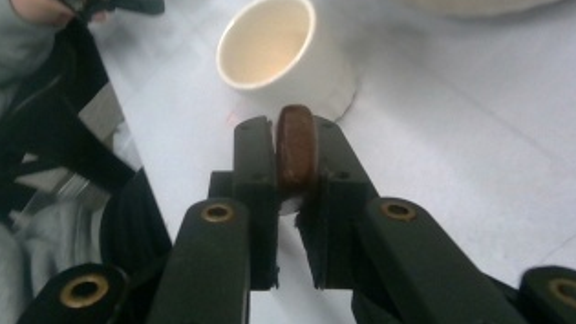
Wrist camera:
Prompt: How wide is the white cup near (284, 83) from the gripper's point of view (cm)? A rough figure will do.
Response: It measures about 5 centimetres.

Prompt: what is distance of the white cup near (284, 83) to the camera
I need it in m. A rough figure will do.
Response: 0.20 metres or so.

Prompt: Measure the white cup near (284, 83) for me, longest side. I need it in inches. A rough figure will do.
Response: close to 3 inches

